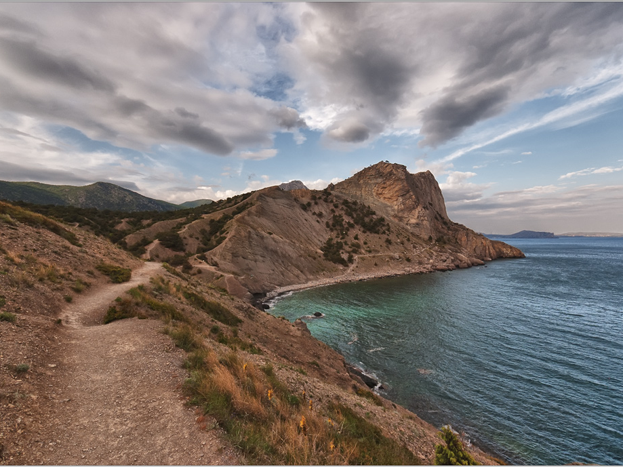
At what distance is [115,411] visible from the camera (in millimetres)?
6453

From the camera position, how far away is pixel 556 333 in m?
29.3

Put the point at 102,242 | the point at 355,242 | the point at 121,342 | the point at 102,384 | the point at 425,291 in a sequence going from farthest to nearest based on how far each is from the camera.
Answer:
the point at 355,242, the point at 425,291, the point at 102,242, the point at 121,342, the point at 102,384

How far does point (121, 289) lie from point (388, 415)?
16610 millimetres

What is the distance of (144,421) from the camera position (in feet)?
20.5

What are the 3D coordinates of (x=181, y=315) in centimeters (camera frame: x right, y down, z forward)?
(-734, 470, 1444)

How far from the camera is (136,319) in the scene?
11.7 m

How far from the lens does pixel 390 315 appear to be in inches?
1420

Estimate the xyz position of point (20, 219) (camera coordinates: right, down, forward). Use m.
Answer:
(-20.24, -0.87, 17.81)

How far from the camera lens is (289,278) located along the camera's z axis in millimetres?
54015

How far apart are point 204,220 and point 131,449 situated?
192 feet

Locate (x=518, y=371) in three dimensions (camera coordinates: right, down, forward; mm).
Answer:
(17399, 11714, 21514)

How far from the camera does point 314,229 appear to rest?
77.9m

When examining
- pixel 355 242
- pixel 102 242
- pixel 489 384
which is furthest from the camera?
pixel 355 242

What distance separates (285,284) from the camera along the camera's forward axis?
172 feet

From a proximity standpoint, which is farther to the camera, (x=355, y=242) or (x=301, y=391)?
(x=355, y=242)

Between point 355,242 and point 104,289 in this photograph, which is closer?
point 104,289

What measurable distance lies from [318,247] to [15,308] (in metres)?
63.1

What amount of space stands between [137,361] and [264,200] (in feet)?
213

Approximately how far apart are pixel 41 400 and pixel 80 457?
230cm

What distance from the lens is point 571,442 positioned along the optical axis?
14851mm

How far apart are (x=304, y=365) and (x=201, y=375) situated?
1037 centimetres

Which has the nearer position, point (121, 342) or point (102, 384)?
point (102, 384)
